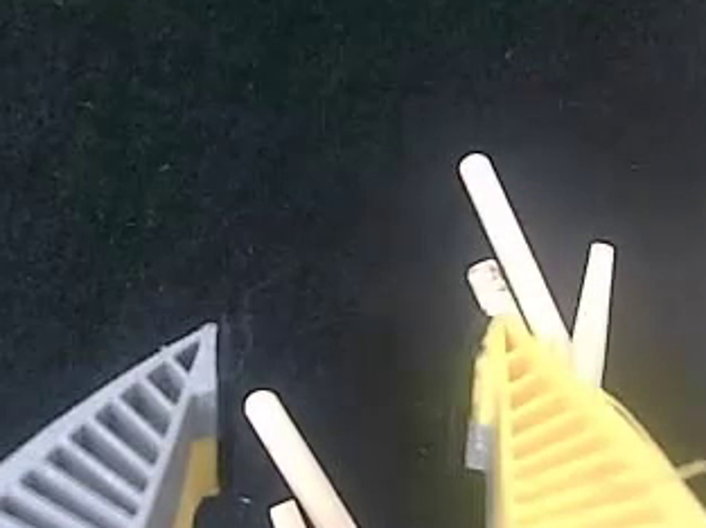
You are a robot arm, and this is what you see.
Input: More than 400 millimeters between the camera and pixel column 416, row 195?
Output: no
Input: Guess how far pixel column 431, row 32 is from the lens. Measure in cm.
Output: Maybe 18.5 centimeters.
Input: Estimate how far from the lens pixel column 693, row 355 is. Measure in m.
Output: I'd estimate 0.175 meters.
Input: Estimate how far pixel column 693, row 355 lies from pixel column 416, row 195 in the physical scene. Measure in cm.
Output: Looks like 5.4 centimeters.
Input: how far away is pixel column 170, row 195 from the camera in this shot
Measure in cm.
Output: Around 17.1 centimeters.
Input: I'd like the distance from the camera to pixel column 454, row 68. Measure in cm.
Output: Roughly 18.4 centimeters.
